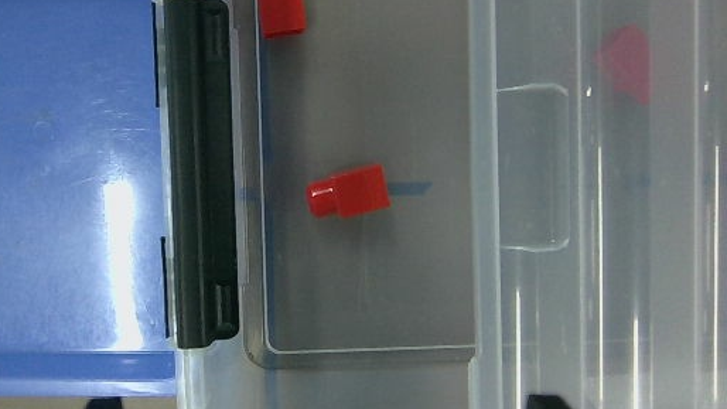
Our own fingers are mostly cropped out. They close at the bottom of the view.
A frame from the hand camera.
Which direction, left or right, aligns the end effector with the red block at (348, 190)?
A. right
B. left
A. right
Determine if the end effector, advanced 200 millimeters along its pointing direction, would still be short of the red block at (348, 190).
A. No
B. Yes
B. Yes
